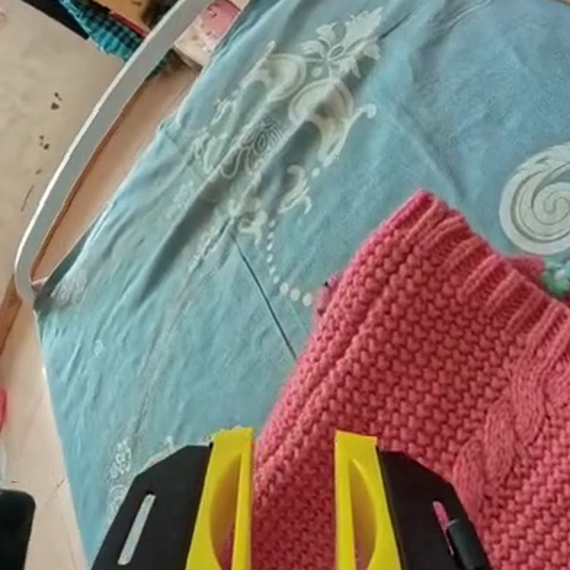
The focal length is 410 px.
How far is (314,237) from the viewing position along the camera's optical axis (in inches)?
13.57

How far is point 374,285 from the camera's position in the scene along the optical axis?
8.71 inches

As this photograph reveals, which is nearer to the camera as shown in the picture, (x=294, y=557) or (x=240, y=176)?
(x=294, y=557)

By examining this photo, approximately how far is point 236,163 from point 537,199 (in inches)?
11.92

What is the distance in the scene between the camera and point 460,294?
0.669ft

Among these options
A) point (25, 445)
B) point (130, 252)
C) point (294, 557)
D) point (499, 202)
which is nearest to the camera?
point (294, 557)

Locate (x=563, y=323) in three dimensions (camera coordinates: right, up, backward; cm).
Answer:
(14.2, -0.9, -18.4)

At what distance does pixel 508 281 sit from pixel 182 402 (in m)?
0.310

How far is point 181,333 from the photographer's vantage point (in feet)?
1.376

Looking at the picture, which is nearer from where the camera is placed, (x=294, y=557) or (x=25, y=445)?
(x=294, y=557)

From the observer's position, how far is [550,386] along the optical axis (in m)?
0.176

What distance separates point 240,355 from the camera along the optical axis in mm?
354

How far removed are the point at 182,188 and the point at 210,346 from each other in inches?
8.76

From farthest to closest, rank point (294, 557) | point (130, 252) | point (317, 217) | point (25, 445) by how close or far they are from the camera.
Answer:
point (25, 445) > point (130, 252) > point (317, 217) > point (294, 557)

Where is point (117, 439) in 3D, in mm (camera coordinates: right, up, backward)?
(-206, -173, -441)

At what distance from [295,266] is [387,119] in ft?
0.485

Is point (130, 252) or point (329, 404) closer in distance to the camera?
point (329, 404)

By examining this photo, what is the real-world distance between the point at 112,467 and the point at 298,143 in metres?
0.412

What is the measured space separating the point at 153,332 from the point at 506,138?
0.388m

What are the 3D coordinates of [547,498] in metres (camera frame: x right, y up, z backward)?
(0.128, -0.090, -0.150)

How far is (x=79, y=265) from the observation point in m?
0.653

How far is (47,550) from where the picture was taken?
5.741 ft

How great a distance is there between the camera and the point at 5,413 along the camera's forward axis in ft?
8.878
